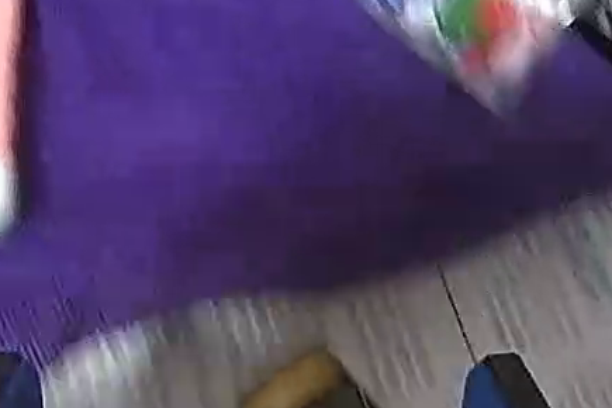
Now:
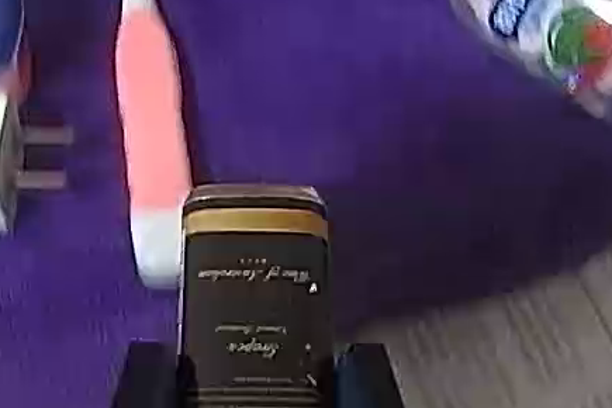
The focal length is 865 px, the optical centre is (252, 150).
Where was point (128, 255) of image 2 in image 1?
out of view
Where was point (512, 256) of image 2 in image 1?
[359, 251]
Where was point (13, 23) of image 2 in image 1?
out of view
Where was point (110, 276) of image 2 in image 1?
out of view
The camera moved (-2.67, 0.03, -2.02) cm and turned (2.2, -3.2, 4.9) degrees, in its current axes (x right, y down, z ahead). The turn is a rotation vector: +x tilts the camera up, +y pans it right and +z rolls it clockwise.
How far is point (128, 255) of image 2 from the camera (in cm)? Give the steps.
Same point in image 1: out of view, so can't triangulate
Estimated depth ≈ 20.2 cm
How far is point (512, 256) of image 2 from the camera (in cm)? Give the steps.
Same point in image 1: (359, 251)
Lens distortion: too large to triangulate
Estimated depth ≈ 19.2 cm
